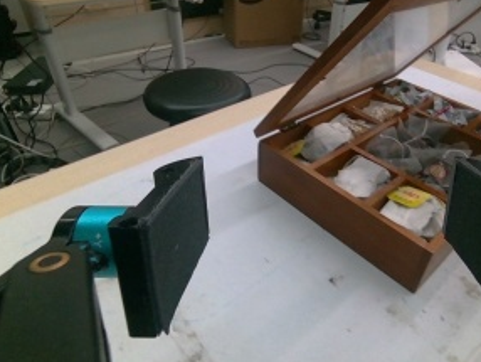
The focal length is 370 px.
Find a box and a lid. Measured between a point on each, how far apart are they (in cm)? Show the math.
Box: at (263, 4), depth ≈ 247.2 cm
Lid: at (414, 12), depth ≈ 28.8 cm
Difference in the image plane ≈ 107.8 cm
Depth difference = 247.2 − 28.8 = 218.4 cm
Distance = √(difference in the image plane² + depth difference²) = √(107.8² + 218.4²) = 243.6 cm
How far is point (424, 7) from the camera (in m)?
0.29
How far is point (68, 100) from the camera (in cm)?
155.2
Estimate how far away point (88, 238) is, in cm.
7.9
